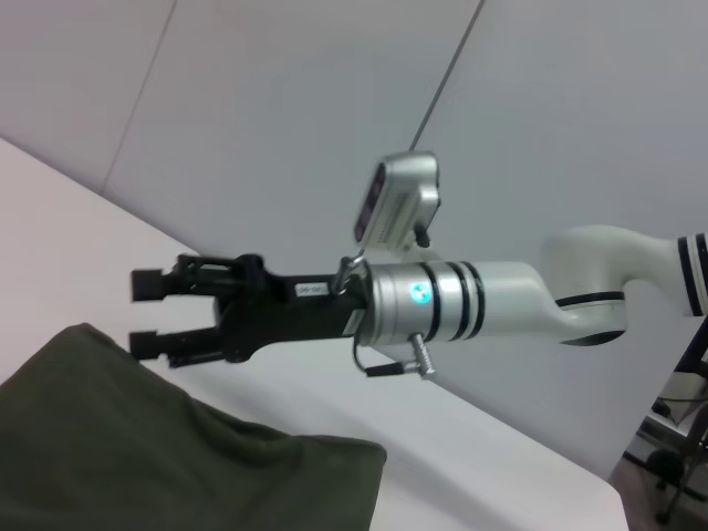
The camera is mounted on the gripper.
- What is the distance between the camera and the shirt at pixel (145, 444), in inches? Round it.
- Approximately 17 inches.
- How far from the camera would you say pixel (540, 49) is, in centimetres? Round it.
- It's about 77 centimetres away.
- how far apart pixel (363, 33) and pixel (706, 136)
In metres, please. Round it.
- Around 0.41 metres, point to point.
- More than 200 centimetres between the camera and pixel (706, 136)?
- No.
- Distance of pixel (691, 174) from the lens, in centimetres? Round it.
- Its depth is about 75 centimetres.
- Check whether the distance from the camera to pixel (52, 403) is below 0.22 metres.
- No.
